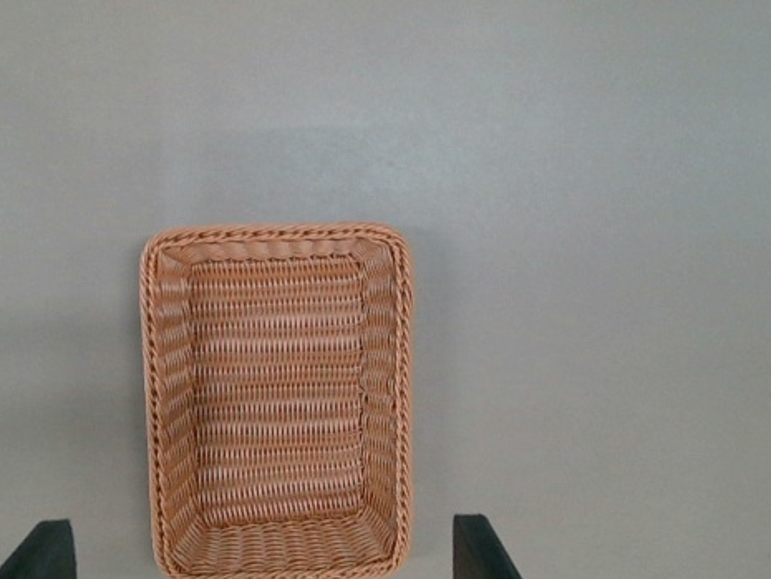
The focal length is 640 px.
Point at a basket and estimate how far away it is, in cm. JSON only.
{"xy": [276, 325], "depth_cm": 63.7}
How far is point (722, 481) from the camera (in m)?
0.68
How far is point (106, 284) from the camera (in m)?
0.62
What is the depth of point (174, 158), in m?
0.61
